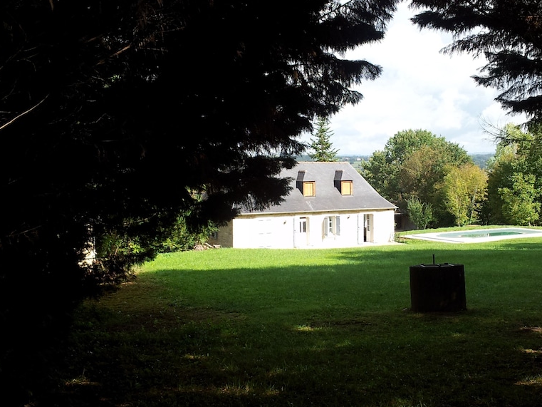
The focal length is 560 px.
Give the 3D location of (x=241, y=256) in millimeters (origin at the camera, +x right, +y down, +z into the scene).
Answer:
(-1143, 2078, 22045)

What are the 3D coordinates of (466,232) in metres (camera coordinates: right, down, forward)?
(12.62, 1.84, 35.28)

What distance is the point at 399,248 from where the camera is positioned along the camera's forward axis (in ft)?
82.6

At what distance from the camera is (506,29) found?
4.91m

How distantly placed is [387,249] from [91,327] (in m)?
17.4

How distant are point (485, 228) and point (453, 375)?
34.6 metres

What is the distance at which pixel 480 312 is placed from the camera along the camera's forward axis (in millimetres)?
9478

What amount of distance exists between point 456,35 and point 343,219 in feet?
120

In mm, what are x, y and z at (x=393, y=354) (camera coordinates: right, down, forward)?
(1530, 1892, 6913)

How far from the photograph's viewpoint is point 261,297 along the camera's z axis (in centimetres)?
1200

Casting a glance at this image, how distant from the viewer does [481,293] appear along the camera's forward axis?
11684 mm

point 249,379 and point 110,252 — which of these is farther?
point 110,252

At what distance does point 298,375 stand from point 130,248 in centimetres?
489

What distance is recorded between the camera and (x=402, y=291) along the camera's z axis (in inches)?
484

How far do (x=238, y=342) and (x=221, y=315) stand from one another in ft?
7.61

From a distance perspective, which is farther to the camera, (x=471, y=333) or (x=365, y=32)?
(x=471, y=333)

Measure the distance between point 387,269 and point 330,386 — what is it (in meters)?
11.3

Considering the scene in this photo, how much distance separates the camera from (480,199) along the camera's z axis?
5709 cm

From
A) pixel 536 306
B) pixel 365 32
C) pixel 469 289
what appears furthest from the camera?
pixel 469 289

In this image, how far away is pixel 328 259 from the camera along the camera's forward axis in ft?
67.0

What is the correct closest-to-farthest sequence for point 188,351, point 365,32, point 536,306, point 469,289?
point 365,32 → point 188,351 → point 536,306 → point 469,289

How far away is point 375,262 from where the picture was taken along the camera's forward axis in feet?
61.5

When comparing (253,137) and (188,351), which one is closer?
(253,137)
